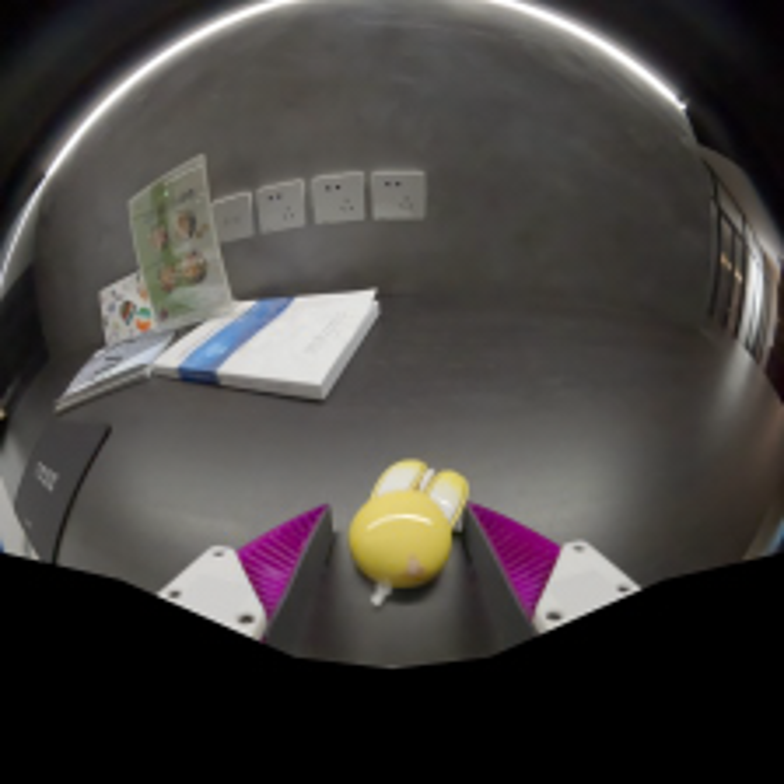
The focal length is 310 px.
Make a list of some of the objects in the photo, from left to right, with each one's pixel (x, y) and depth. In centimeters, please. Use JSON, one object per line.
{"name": "green picture card", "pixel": [176, 246], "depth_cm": 39.3}
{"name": "white wall socket", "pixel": [232, 215], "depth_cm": 43.5}
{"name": "white book", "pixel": [271, 344], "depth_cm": 35.9}
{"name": "white wall socket", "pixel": [281, 204], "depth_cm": 43.5}
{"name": "white wall socket", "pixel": [337, 197], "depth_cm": 43.6}
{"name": "white wall socket", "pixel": [397, 194], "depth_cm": 43.5}
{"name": "yellow rabbit toy", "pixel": [400, 537], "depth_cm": 13.8}

